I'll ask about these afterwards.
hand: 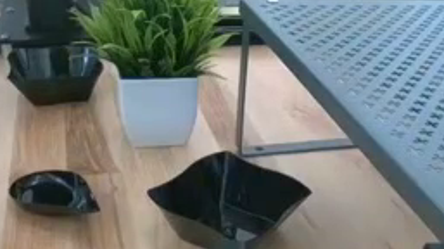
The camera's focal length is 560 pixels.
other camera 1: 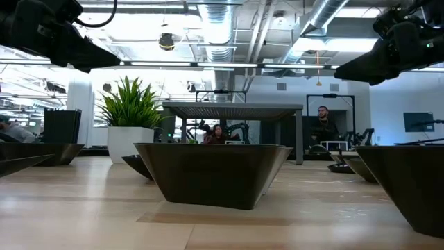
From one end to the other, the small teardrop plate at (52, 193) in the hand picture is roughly 2.5 inches.
